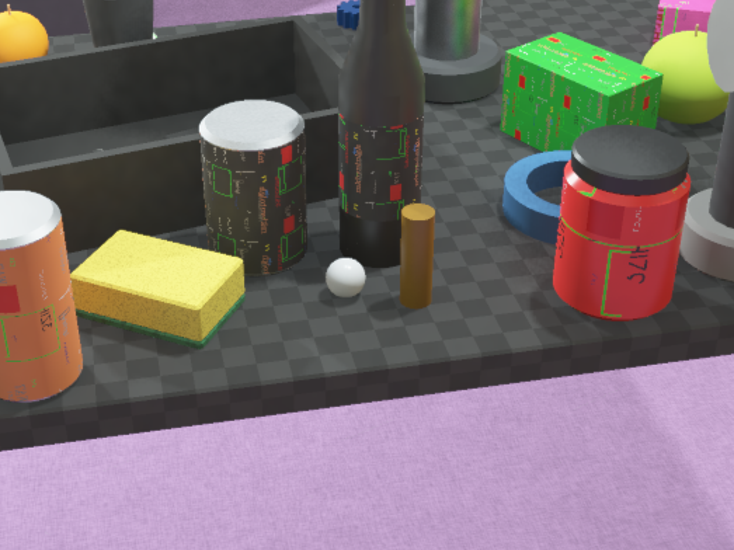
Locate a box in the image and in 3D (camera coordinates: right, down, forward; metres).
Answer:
(573, 91), at (0.166, -0.148, 1.009)

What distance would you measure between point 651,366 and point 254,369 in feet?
4.384

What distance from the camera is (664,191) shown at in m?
0.803

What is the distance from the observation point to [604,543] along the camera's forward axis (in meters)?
1.704

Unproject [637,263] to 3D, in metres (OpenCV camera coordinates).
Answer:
(0.178, -0.008, 0.825)

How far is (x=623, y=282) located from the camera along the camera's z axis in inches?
32.79

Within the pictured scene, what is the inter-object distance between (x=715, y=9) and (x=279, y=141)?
30.6cm

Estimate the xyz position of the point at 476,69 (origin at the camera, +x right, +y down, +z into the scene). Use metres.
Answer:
(0.099, -0.186, 1.126)

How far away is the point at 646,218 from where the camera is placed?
0.806 metres

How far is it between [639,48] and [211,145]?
0.565 metres

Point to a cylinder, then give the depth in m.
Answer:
[417, 256], 0.844 m

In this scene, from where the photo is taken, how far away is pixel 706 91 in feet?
3.474

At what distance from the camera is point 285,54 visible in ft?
3.698

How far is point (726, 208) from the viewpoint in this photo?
0.890 meters

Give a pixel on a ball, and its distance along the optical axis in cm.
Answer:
(345, 277), 86.1 cm

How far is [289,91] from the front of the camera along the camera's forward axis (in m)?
1.149

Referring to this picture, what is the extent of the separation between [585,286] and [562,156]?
191mm
